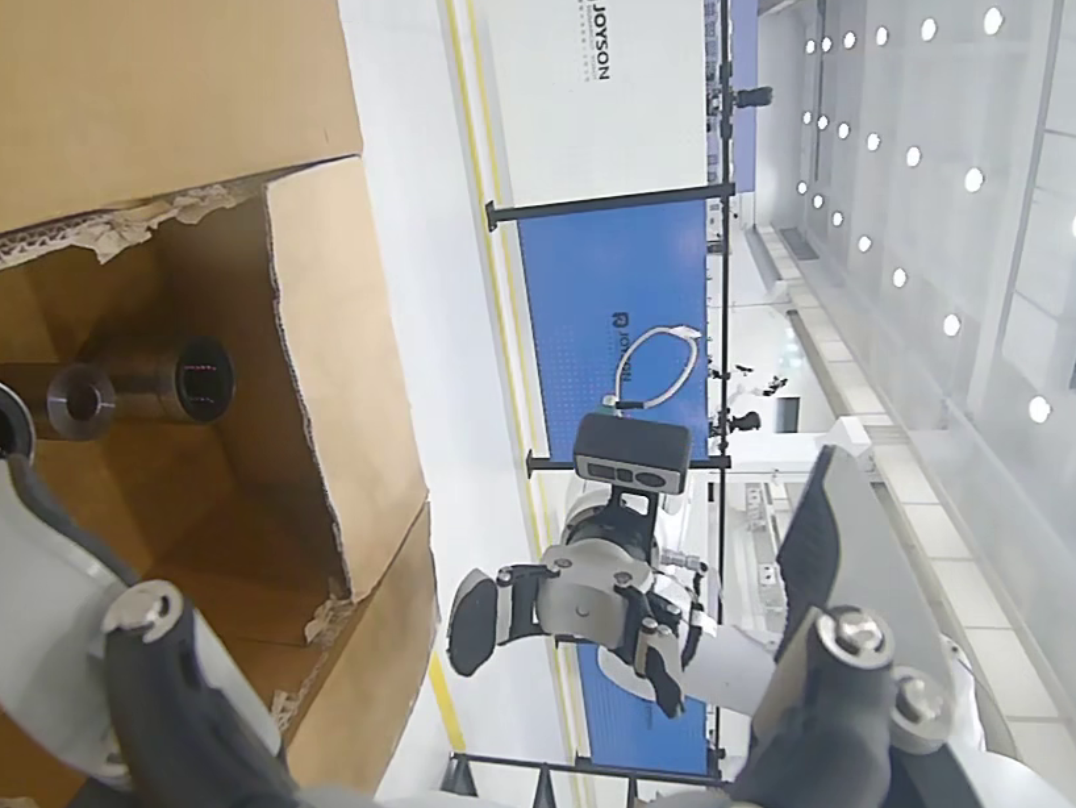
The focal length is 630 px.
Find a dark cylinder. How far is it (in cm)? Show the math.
Position in the image: (180, 383)
Edge pixels: (159, 338), (159, 420)
Span in the image = 420 - 338 = 82 px
Real span: about 4.4 cm
Distance = focal length * real span / span in the image = 630 * 4.4 / 82 = 33.8 cm
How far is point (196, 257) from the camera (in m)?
0.35
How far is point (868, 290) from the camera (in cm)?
663.4
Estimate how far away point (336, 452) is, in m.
0.32
